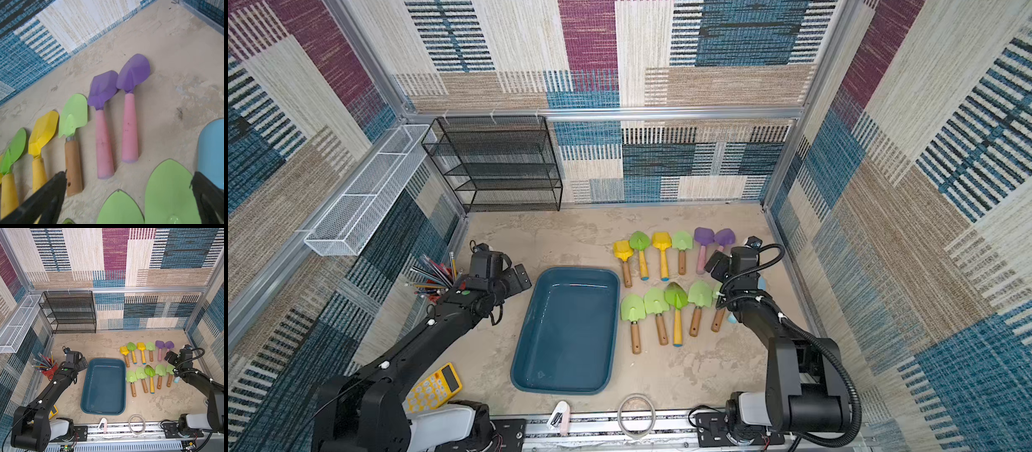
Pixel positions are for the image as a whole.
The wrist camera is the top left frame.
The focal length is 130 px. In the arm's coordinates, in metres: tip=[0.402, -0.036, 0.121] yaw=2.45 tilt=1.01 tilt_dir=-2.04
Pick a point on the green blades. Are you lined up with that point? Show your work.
Green blades: pixel (168, 188)
Where the gripper would land if lowered vertically: (154, 183)
Offset right in the picture ~ 0.018 m
Offset up in the picture ~ -0.006 m
Picture right, in the arm's axes = (cos(yaw), sin(yaw)) = (cos(2.45), sin(2.45)) = (-0.770, 0.638)
Picture up, in the arm's axes = (-sin(yaw), cos(yaw)) = (-0.638, -0.770)
Move = offset right * picture right + offset up * picture up = 0.018 * (-0.770, 0.638) + (-0.006) * (-0.638, -0.770) = (-0.010, 0.016) m
Target = tip + move = (0.402, -0.036) + (-0.010, 0.016) = (0.392, -0.020) m
Distance to move = sqrt((-0.010)**2 + 0.016**2) = 0.019 m
Lined up (within 0.02 m)? 0.019 < 0.02, so yes
